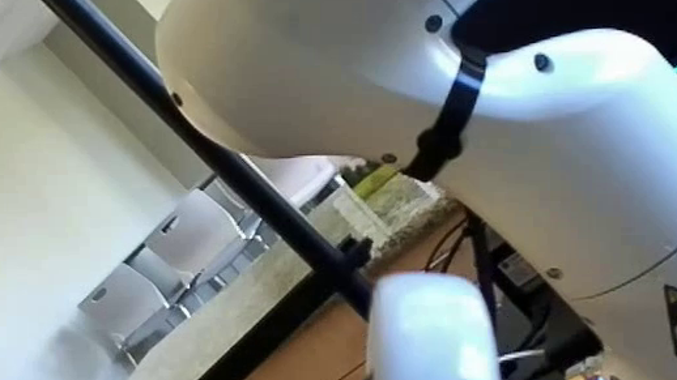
> I'd like to know how much farther the surface at [47, 166] is than the surface at [497, 184] from where the camera is.
599cm
> I'd like to know how much farther the surface at [80, 227] is than the surface at [433, 376] from where the camera is.
620cm
> I'd like to know how much farther the surface at [106, 299] is than the surface at [384, 65] from where the camera is.
531cm
> what is distance of the surface at [592, 124] to the camera
45cm
